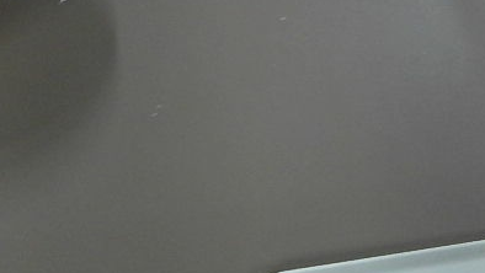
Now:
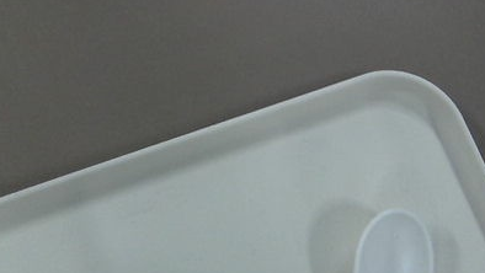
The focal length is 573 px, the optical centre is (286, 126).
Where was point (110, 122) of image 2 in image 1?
[433, 222]
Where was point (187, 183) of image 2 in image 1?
[474, 267]
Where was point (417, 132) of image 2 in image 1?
out of view
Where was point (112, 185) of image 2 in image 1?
[435, 259]
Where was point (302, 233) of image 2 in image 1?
out of view
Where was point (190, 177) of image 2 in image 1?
[476, 264]
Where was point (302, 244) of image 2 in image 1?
out of view
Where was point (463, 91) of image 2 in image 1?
out of view
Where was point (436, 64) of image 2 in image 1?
out of view
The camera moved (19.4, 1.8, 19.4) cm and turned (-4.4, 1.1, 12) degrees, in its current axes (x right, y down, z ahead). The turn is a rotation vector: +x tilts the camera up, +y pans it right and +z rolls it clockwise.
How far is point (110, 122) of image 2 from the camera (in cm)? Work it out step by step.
In image 1: (433, 222)
Lens distortion: small
With the camera's turn undone = (433, 222) rotated by (4.4, -1.1, -12) degrees = (432, 146)
Shift in x = 432 - 110 = 322 px
Pixels from centre = 432 - 286 = 146 px
Depth = (focal length · move right - pixels from centre · move ahead) / shift = (573 · 19.4 - 146 · 19.4) / 322 = (11116.2 - 2832.4) / 322 = 8283.8 / 322 = 25.7 cm
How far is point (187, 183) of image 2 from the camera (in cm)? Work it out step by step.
In image 1: (474, 267)
Lens distortion: small
With the camera's turn undone = (474, 267) rotated by (4.4, -1.1, -12) degrees = (480, 181)
Shift in x = 480 - 187 = 293 px
Pixels from centre = 480 - 286 = 194 px
Depth = (focal length · move right - pixels from centre · move ahead) / shift = (573 · 19.4 - 194 · 19.4) / 293 = (11116.2 - 3763.6) / 293 = 7352.6 / 293 = 25.1 cm
